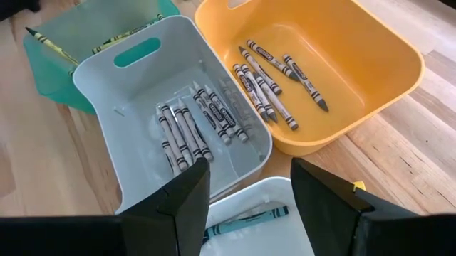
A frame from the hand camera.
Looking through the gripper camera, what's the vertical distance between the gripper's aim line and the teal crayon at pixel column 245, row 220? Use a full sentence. The vertical component of the teal crayon at pixel column 245, row 220's offset from the gripper axis, in the wrist image, is 0.11 meters down.
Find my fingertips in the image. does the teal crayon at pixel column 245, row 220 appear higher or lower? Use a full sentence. The teal crayon at pixel column 245, row 220 is lower in the image.
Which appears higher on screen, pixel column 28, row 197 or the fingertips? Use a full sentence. In the 2D image, the fingertips appear higher than pixel column 28, row 197.
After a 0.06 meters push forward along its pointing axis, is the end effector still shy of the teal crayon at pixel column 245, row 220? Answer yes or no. yes
